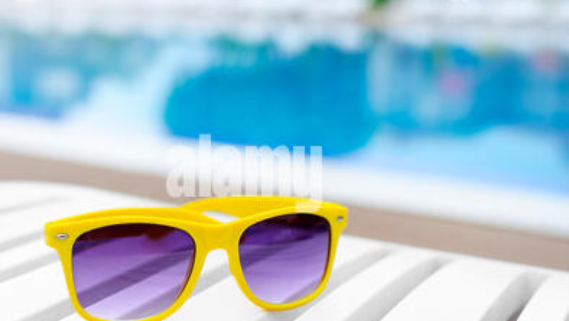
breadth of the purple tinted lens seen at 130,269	0.05 m
